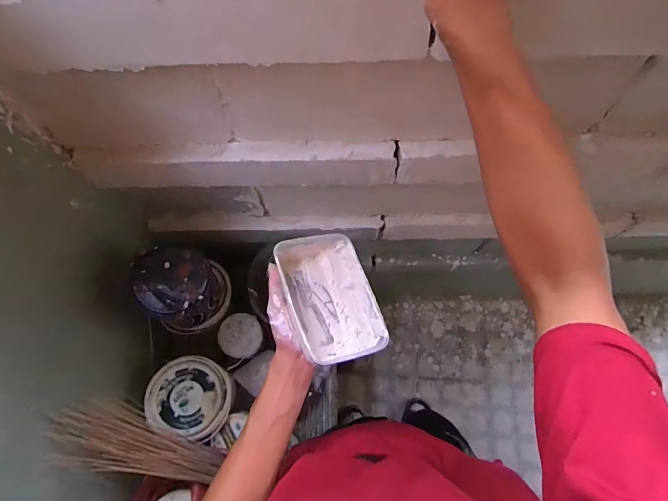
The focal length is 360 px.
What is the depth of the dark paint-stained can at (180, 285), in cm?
80.9
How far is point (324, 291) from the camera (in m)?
0.45
